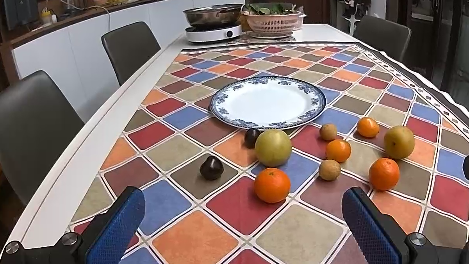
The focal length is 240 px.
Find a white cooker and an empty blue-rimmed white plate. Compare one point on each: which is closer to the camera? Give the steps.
White cooker: pixel (212, 22), depth ≈ 92.5 cm
Empty blue-rimmed white plate: pixel (268, 93), depth ≈ 49.4 cm
Comparison: 49.4 < 92.5
Closer to the camera: empty blue-rimmed white plate
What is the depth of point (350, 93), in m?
0.482
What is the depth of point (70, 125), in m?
0.720
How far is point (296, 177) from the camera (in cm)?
29.0
